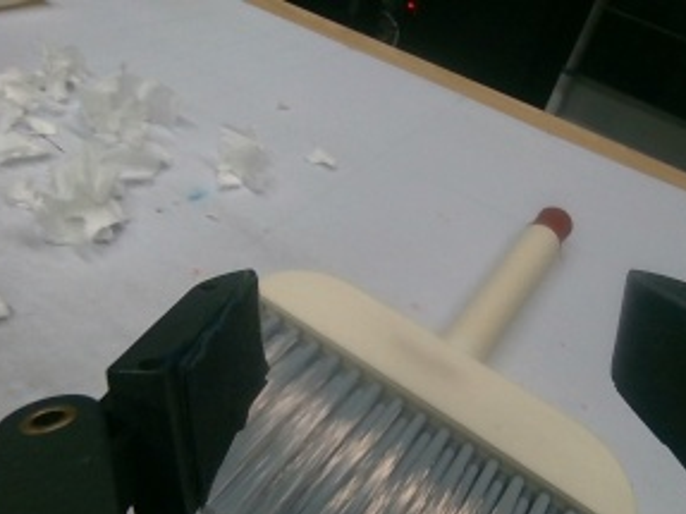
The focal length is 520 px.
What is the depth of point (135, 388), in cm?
6.4
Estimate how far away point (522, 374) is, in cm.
23.2
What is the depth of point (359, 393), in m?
0.176
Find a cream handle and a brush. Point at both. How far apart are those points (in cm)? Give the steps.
Cream handle: pixel (505, 290), depth ≈ 26.2 cm
Brush: pixel (347, 479), depth ≈ 15.6 cm
Gap in the image plane ≈ 8.9 cm
Depth gap = 26.2 − 15.6 = 10.6 cm
Total distance = √(gap in the image plane² + depth gap²) = √(8.9² + 10.6²) = 13.8 cm
